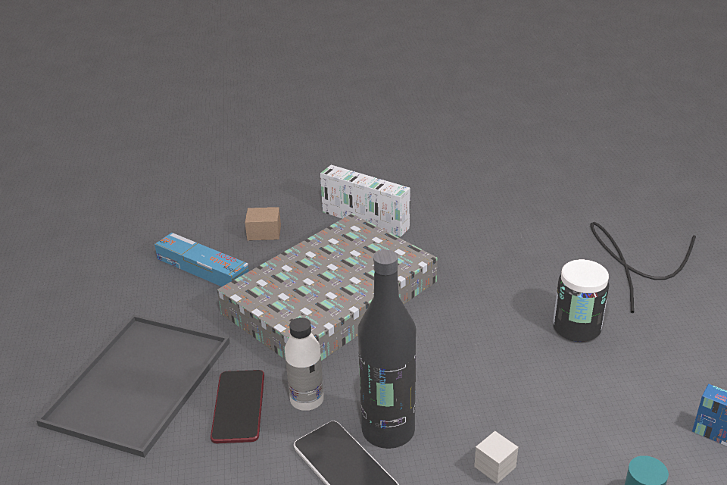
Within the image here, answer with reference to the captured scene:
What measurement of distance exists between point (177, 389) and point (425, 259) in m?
0.47

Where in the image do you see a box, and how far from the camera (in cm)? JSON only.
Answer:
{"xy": [199, 260], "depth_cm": 149.1}

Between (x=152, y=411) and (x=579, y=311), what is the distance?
662 mm

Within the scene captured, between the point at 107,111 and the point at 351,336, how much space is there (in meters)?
1.07

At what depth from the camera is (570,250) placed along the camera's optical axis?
154.5cm

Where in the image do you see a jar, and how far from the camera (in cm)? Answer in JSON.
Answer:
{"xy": [581, 300], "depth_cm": 128.5}

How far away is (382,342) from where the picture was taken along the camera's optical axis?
1062mm

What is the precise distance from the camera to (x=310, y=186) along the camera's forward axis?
1.76 meters

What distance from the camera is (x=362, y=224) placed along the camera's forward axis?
60.55 inches

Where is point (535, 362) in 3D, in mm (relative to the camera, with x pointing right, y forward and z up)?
(266, 1303, -186)

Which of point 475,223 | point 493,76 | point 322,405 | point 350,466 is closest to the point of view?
point 350,466

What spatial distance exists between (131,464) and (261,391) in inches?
8.32

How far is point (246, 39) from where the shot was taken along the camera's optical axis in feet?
8.08

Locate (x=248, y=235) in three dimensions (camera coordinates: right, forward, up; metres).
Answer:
(-0.219, 1.593, 0.014)

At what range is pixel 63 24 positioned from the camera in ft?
8.55

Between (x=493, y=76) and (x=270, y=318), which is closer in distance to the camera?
(x=270, y=318)

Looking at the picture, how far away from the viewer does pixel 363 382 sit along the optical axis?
1123mm

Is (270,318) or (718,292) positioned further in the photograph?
(718,292)

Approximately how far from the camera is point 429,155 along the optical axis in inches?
73.00
